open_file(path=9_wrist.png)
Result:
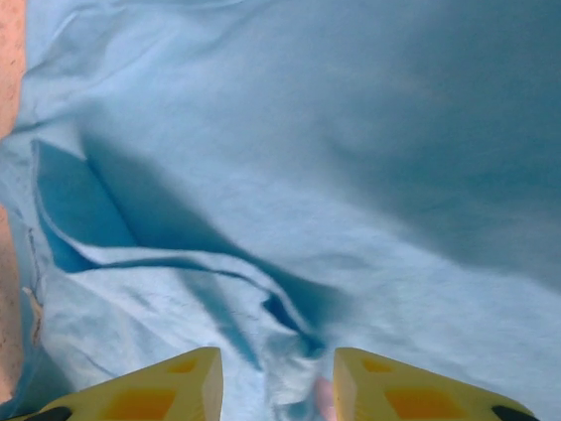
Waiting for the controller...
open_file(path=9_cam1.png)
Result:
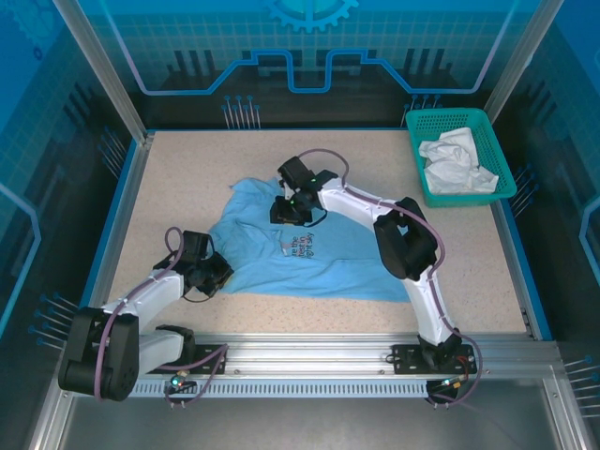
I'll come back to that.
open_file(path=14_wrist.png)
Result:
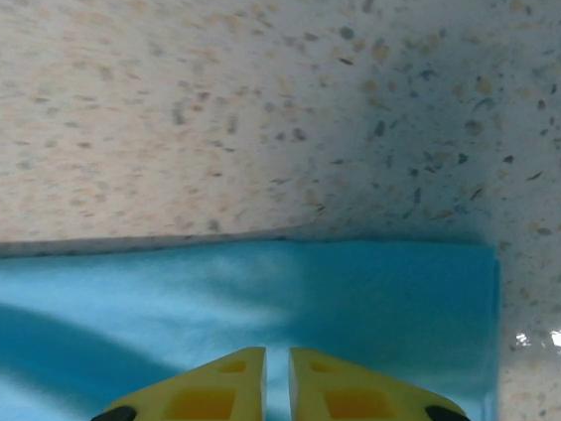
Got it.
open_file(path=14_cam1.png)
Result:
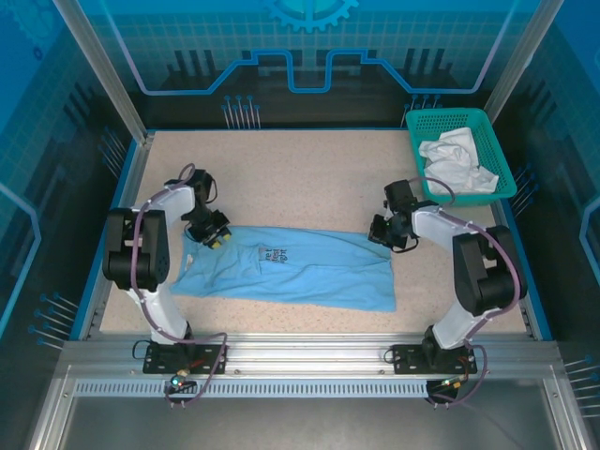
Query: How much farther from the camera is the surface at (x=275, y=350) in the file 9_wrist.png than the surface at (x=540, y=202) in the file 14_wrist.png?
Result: 6.2 centimeters.
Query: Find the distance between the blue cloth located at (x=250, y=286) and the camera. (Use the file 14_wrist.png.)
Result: 10.3 centimeters.
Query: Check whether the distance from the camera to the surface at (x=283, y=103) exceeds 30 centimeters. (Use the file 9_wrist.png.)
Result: No.
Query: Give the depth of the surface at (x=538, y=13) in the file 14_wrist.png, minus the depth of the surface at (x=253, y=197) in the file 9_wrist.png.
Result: -7.1 centimeters.
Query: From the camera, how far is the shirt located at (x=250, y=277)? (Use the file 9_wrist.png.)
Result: 15.3 centimeters.
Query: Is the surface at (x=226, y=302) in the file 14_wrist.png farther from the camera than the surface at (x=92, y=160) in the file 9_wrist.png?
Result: No.
